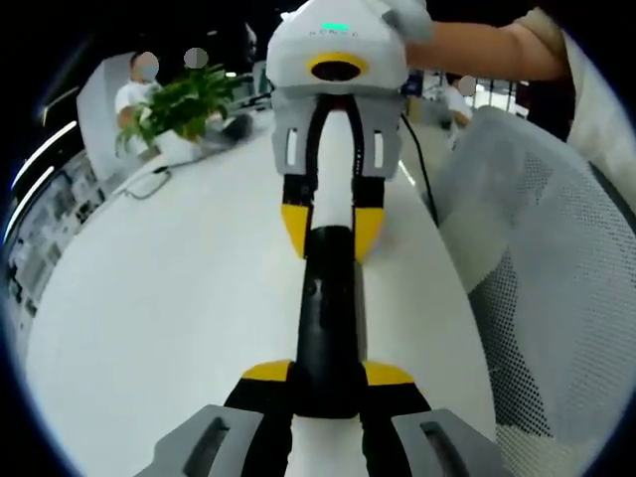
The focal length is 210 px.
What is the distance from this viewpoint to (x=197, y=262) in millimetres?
208

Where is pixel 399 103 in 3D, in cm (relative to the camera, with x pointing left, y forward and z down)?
(-4.9, 11.0, -10.3)

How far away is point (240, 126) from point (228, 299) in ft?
1.92

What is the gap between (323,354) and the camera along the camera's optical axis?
114 mm

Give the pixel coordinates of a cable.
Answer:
[149, 184]

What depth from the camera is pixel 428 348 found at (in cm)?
13.2

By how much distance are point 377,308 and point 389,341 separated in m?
0.03

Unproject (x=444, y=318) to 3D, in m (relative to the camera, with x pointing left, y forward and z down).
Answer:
(-0.094, 0.146, 0.050)

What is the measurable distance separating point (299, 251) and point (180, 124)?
53.8 cm

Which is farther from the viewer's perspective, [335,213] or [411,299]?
[335,213]

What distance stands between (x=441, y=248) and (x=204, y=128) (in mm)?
604

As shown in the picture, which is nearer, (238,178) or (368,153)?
(368,153)

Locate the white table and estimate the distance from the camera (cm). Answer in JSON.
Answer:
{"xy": [179, 298], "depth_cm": 17.6}

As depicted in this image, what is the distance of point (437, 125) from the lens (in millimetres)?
2402

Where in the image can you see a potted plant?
(179, 99)

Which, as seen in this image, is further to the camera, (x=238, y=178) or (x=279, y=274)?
(x=238, y=178)

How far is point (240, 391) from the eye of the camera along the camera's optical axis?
0.07 metres

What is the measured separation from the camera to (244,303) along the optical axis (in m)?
0.17

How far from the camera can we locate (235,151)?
0.47 m

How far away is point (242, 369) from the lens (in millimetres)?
132

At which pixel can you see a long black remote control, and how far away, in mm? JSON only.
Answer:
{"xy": [328, 318], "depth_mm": 131}
